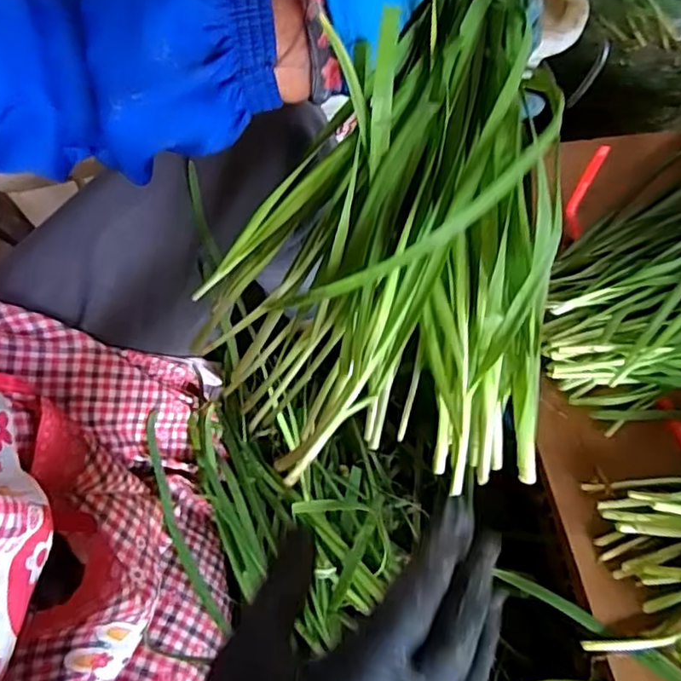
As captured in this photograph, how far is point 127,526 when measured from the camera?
399 mm

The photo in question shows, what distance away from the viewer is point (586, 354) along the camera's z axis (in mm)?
508

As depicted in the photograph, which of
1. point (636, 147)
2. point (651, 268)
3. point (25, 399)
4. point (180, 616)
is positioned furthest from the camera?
point (636, 147)

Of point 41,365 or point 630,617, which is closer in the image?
point 41,365

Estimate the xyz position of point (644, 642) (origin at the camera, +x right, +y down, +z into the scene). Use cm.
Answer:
(21.3, 20.7, 47.8)

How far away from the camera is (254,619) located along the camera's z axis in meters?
0.276

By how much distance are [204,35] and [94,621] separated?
325 millimetres

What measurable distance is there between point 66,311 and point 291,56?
236 millimetres

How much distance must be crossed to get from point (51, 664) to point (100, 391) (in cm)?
16.0

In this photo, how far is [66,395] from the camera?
0.408m

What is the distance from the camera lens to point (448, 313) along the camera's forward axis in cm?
31.6

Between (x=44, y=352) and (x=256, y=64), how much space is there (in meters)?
0.237

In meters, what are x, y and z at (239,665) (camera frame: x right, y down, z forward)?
(-0.043, 0.129, 0.265)

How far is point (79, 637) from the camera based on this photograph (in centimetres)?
36.0

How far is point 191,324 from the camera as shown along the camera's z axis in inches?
18.06

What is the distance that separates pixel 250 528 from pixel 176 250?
0.733 ft

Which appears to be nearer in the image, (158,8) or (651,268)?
(158,8)

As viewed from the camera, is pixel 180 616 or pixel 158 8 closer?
pixel 158 8

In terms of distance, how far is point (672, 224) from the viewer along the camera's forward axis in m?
0.577

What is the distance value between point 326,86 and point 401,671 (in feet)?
0.863

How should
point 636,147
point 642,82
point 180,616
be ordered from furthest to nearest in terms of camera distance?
point 642,82
point 636,147
point 180,616

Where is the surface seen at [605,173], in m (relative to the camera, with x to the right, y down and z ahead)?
(0.270, -0.178, 0.623)

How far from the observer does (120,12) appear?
0.267m
